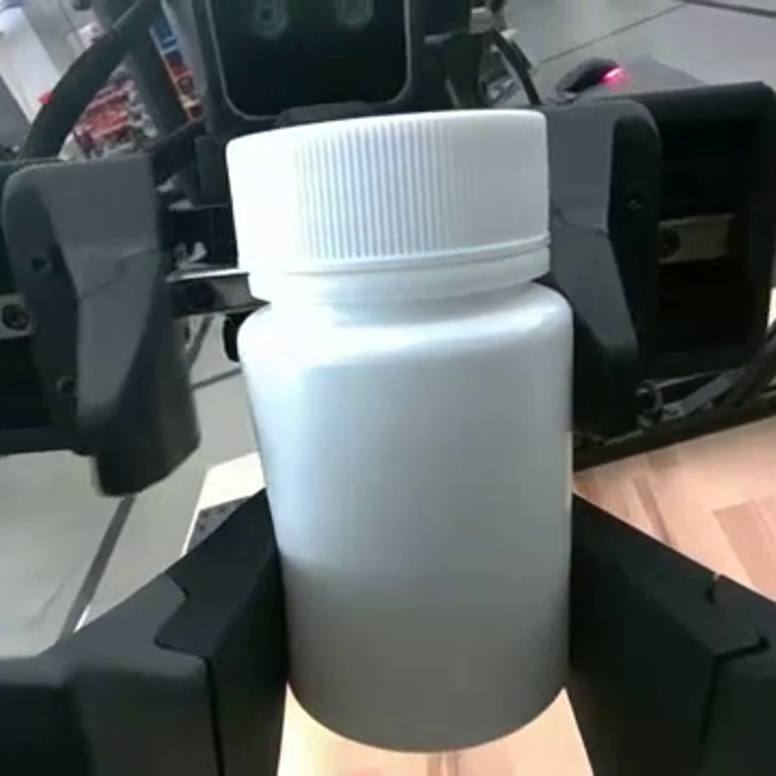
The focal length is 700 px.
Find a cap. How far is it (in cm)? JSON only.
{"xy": [408, 192], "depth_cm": 6.6}
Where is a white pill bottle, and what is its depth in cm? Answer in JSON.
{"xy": [404, 343], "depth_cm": 6.7}
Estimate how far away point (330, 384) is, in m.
0.070
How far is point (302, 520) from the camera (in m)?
0.078
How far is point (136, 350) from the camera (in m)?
0.088
